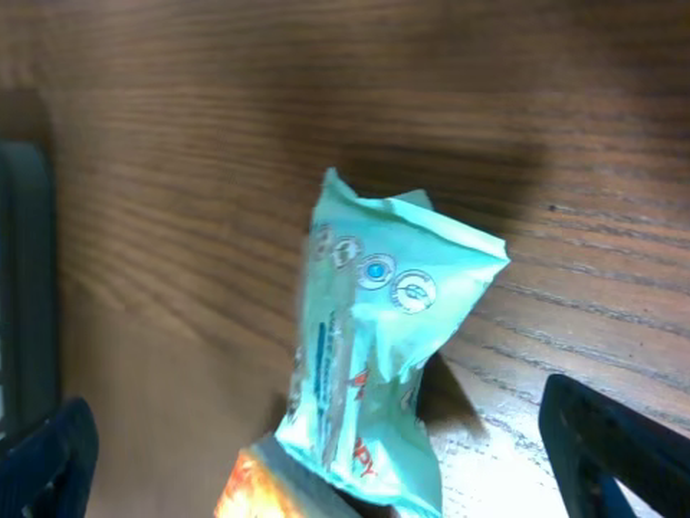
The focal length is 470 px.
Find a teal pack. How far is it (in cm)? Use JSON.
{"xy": [403, 266], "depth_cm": 15.2}
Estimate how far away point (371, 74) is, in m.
0.19
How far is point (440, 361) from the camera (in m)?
0.19
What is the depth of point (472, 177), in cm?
17.2
